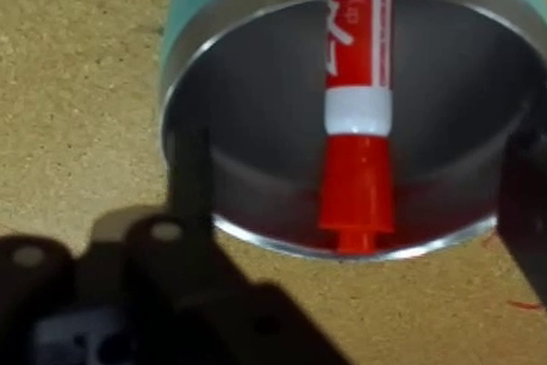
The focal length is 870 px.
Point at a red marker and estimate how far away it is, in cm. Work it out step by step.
Pixel: (355, 171)
Edges: (325, 122), (390, 125)
Span in the image = √((390 - 325)² + (125 - 122)²) = 65 px
Actual span ≈ 1.6 cm
Depth = focal length · actual span / span in the image = 870 · 1.6 / 65 = 21.4 cm
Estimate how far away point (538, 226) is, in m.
0.152
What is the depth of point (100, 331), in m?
0.115
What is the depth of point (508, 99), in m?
0.199
